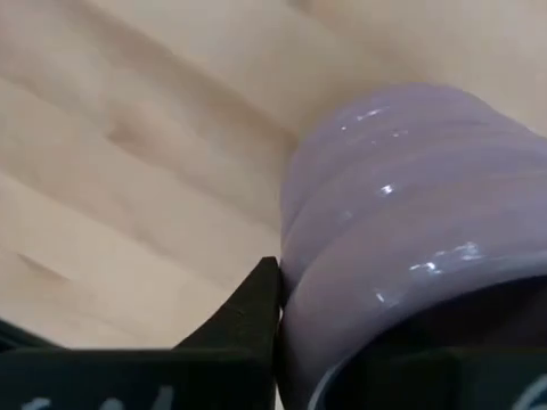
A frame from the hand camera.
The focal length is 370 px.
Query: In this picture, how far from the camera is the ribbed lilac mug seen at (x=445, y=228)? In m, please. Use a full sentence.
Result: In this image, the depth of the ribbed lilac mug seen at (x=445, y=228) is roughly 0.063 metres.
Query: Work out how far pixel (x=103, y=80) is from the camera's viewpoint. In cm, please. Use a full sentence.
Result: The depth of pixel (x=103, y=80) is 15.7 centimetres.
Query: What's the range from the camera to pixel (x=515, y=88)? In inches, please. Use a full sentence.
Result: The estimated depth of pixel (x=515, y=88) from the camera is 6.1 inches.
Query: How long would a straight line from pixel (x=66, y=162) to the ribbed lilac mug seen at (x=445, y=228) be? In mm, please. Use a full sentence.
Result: Going straight from pixel (x=66, y=162) to the ribbed lilac mug seen at (x=445, y=228) covers 172 millimetres.
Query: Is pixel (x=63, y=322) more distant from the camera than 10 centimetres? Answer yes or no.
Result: yes
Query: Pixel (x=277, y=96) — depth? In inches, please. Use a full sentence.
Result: Seen from the camera, pixel (x=277, y=96) lies at a depth of 6.3 inches.
